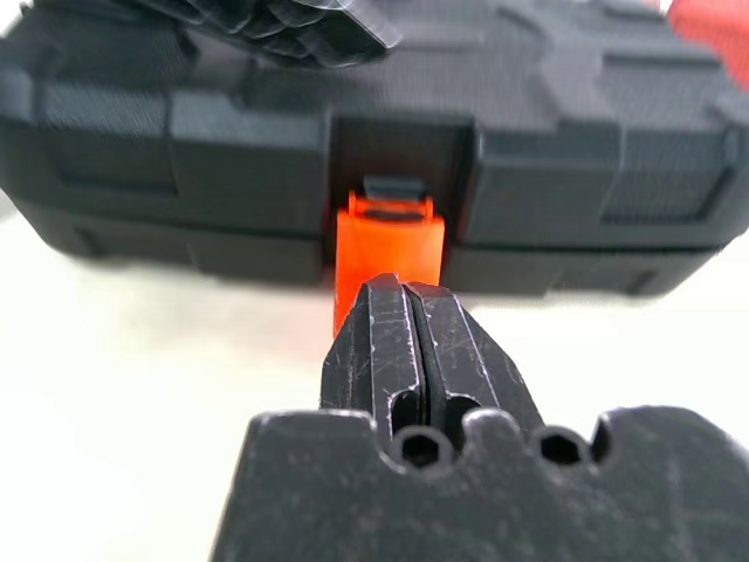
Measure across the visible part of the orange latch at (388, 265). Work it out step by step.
Real size: about 2.5 cm
Edges: (336, 264), (439, 267)
Apparent size = sqrt((439 - 336)^2 + (267 - 264)^2) = 103 px
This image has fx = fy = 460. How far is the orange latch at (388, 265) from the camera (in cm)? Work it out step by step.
Depth = focal length * real size / apparent size = 460 * 2.5 / 103 = 11.2 cm
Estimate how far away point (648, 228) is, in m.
0.133
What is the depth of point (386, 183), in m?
0.125
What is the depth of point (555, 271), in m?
0.147
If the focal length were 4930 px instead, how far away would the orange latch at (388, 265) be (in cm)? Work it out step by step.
Depth = focal length * real size / apparent size = 4930 * 2.5 / 103 = 119.7 cm
